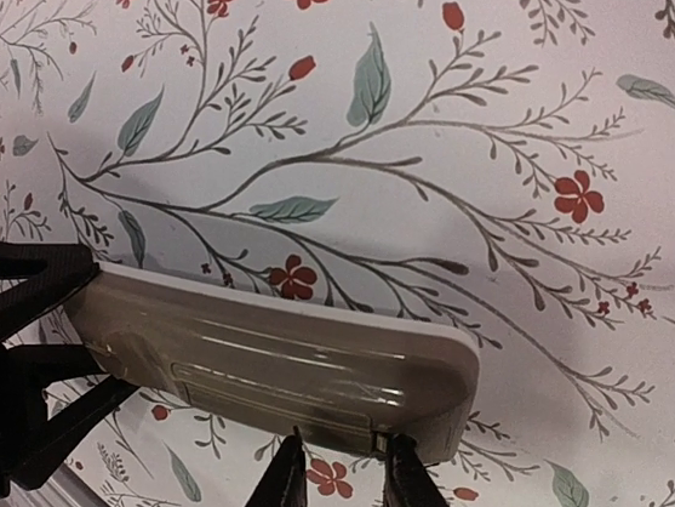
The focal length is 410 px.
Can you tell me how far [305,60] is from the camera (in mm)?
120

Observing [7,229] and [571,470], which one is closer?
[571,470]

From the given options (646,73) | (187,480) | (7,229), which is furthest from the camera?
(7,229)

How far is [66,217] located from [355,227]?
142 mm

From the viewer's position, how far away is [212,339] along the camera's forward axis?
98 millimetres

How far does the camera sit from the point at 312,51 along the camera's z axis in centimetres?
11.8

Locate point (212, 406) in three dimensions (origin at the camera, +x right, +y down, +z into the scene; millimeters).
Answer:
(-35, 44, 109)

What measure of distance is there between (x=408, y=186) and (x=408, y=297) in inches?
1.25

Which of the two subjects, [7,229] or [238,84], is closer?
[238,84]

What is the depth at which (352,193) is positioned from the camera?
12.0 cm

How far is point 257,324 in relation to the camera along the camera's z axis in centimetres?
9.6

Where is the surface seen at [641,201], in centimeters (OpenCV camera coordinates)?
(8.4, -1.3, 9.2)

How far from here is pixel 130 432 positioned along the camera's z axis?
0.552 ft

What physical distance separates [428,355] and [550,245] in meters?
0.049

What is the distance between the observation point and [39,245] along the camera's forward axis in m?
0.114

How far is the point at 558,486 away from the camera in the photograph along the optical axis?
10.7cm

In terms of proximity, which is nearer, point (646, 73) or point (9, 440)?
point (646, 73)

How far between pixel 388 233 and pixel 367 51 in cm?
5.5

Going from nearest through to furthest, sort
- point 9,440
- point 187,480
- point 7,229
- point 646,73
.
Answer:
point 646,73 < point 9,440 < point 187,480 < point 7,229

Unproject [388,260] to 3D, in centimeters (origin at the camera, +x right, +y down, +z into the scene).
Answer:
(1.5, 0.2, 11.8)

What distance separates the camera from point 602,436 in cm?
10.1

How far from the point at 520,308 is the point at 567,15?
8.6 cm

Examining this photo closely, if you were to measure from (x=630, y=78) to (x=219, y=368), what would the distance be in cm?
13.6
